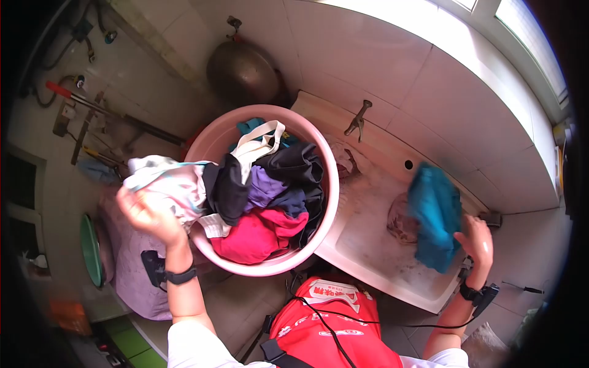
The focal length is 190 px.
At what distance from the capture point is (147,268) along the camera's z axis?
0.228 meters

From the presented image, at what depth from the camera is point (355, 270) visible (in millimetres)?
561

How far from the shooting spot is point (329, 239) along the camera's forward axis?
1.987 ft

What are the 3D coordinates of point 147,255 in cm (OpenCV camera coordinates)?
(-25.3, 14.6, 23.3)

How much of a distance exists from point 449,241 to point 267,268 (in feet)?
1.633

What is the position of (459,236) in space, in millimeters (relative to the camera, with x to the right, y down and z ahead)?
(392, 150, 290)

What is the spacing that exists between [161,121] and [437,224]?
4.008 feet

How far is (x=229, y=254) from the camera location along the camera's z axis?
41.0 cm

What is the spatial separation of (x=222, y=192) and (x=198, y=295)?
23.9 centimetres

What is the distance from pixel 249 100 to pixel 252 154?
0.361 meters

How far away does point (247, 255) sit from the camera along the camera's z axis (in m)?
0.404

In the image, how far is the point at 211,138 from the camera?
524 mm

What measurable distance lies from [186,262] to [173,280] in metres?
0.049

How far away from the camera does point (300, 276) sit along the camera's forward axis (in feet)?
2.708

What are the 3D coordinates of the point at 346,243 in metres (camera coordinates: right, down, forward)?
(0.206, 0.267, 0.657)

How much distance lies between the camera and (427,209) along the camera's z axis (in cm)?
35.2

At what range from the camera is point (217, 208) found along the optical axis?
0.413m
